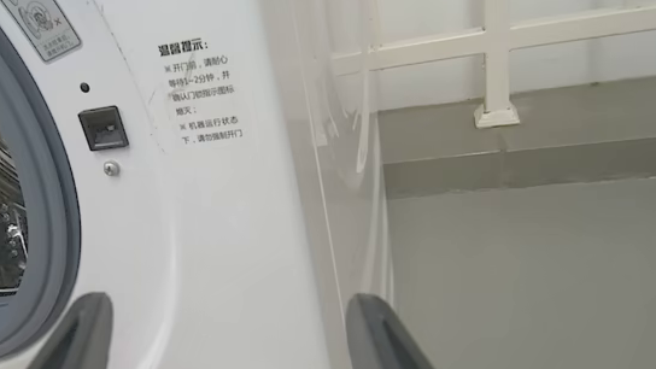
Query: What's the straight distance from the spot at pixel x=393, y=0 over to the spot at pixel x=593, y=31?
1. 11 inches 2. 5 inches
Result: 1
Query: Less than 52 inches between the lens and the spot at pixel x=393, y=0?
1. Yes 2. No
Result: 1
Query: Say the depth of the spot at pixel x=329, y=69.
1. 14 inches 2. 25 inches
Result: 1
